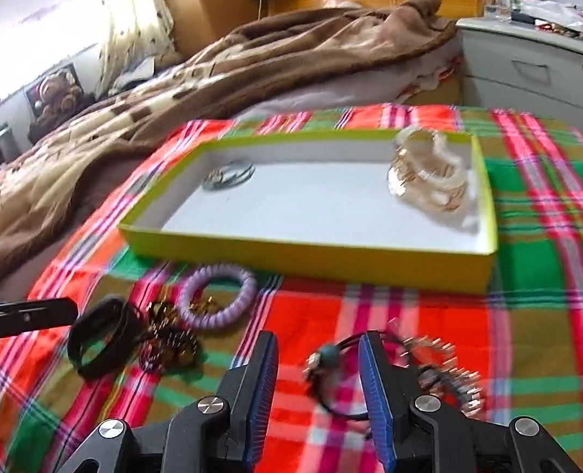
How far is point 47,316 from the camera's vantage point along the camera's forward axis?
0.538 feet

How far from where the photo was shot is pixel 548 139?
271mm

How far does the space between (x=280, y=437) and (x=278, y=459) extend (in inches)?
0.46

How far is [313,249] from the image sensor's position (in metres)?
0.18

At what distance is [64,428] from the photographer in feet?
0.50

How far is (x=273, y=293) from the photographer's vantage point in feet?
0.66

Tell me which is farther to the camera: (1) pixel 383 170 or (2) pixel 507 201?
(1) pixel 383 170

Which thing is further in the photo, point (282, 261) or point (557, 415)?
point (282, 261)

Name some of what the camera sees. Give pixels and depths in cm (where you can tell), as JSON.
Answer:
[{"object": "yellow-green box", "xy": [318, 255], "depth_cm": 18.1}, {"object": "brown blanket", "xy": [210, 73]}, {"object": "white nightstand", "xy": [535, 68], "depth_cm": 57.3}]

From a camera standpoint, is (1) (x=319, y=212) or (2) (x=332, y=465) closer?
(2) (x=332, y=465)

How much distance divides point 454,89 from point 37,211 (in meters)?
1.11

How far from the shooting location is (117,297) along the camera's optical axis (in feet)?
0.70

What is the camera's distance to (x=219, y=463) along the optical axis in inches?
2.43

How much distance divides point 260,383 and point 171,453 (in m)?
0.03

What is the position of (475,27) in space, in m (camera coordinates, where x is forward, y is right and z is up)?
(0.633, 0.454, 0.546)

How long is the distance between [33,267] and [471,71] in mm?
1087

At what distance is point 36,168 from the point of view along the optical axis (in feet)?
2.98

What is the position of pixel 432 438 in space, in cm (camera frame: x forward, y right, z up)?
(6.1, 3.2, -4.6)
